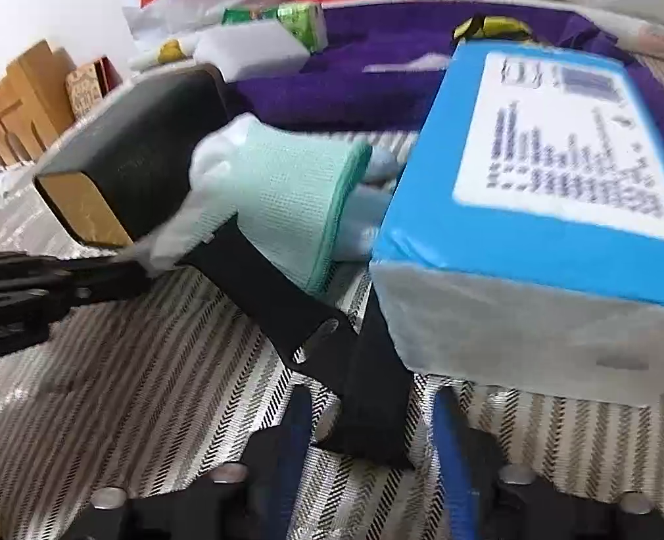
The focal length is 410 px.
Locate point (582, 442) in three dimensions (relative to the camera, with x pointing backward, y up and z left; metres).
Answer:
(-0.101, -0.054, -0.078)

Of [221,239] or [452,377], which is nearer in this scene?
[452,377]

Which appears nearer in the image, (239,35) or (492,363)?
(492,363)

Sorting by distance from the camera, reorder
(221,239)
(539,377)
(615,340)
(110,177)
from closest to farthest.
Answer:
(615,340)
(539,377)
(221,239)
(110,177)

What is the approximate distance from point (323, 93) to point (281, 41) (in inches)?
4.06

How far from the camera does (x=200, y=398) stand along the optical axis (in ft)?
0.481

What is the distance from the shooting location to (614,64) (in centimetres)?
14.2

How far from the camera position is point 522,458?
0.105 meters

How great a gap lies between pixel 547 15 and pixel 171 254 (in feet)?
1.213

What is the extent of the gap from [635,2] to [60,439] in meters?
0.566

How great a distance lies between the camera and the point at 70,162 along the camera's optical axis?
184mm

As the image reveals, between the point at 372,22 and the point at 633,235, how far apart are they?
0.373 m

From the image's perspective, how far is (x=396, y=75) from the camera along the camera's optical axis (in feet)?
0.684

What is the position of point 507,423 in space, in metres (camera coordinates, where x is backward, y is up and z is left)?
(-0.113, -0.049, -0.055)

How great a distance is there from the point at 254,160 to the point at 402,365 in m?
0.107

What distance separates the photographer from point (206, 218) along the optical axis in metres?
0.162

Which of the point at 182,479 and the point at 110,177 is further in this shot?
the point at 110,177

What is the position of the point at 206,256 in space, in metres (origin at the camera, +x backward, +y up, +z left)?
(-0.153, 0.005, 0.049)

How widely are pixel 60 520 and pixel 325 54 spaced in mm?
399

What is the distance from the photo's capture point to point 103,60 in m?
0.740

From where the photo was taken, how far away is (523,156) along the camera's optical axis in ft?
0.336

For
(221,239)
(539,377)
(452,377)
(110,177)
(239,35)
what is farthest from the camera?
(239,35)

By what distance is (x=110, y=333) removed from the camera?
181mm
